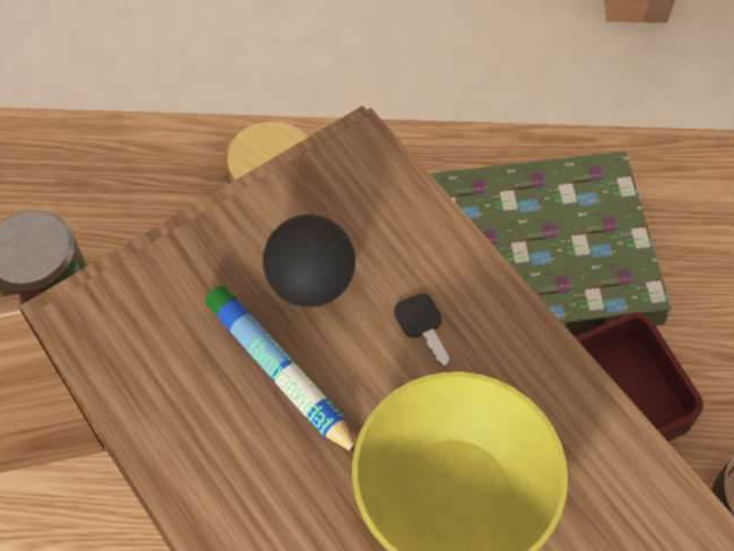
Question: Is the key near (421, 323) farther from the camera than the box near (569, 234), or is it the other way around?
Answer: box

Question: Depth estimate for the bowl near (459, 467), please. (Unit: m)
Answer: 0.666

Question: Between pixel (641, 241) and pixel (414, 462), which is at greater depth?
Answer: pixel (641, 241)

Question: What's the z-distance of the ball near (309, 261) from the camera (m)?
Answer: 0.675

Question: Taking depth into account, what's the distance between the bowl near (459, 467) and the key near (421, 323) (m)?
Answer: 0.095

